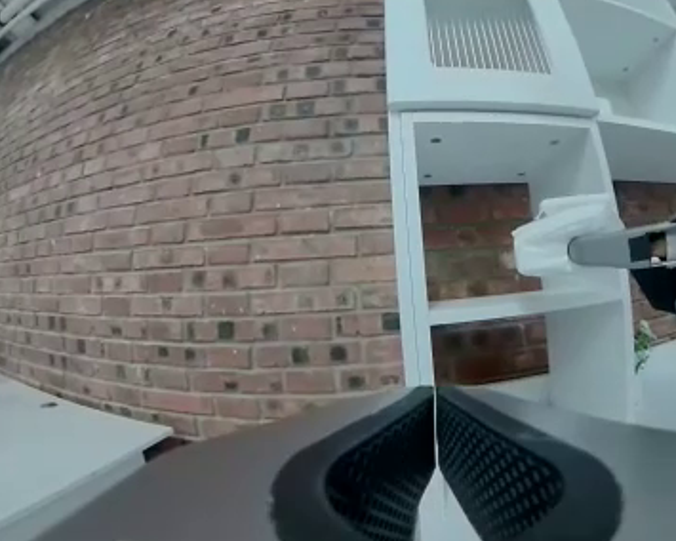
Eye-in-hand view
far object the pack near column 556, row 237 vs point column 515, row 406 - The pack near column 556, row 237
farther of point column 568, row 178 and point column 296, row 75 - Point column 296, row 75
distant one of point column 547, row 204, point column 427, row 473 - Point column 547, row 204
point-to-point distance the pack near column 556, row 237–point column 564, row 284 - 25.1cm
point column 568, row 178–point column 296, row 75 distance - 70.2cm
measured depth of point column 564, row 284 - 38.0cm
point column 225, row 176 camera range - 70.1cm
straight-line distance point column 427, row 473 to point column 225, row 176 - 74.3cm
